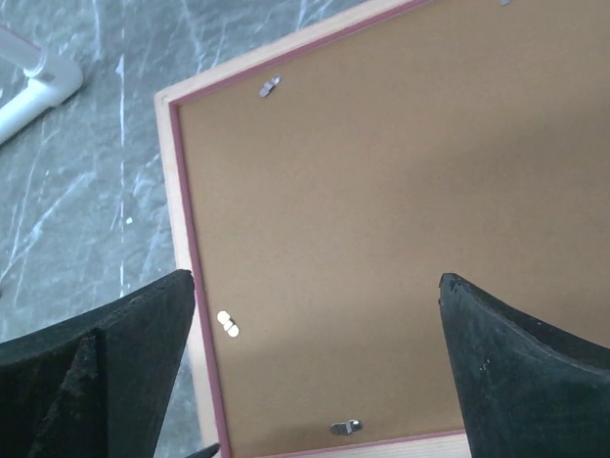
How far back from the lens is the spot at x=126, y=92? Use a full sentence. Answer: The depth of the spot at x=126, y=92 is 43.7 cm.
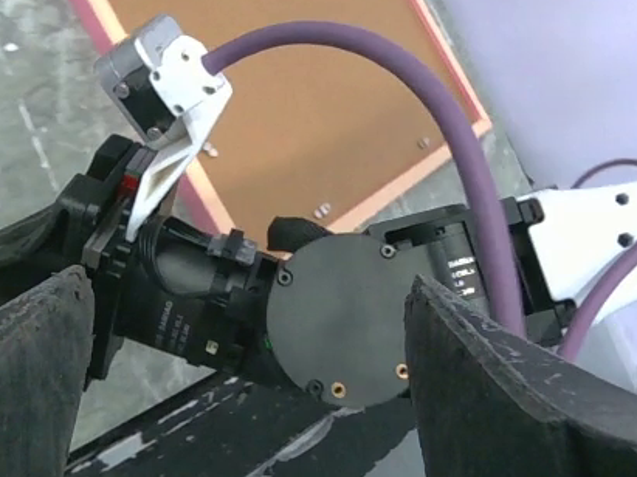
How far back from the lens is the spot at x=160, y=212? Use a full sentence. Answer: The depth of the spot at x=160, y=212 is 27.8 cm.
